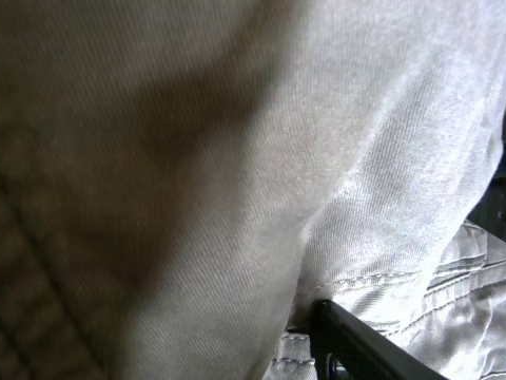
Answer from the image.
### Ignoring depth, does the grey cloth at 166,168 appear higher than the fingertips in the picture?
yep

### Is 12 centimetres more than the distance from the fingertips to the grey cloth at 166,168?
yep

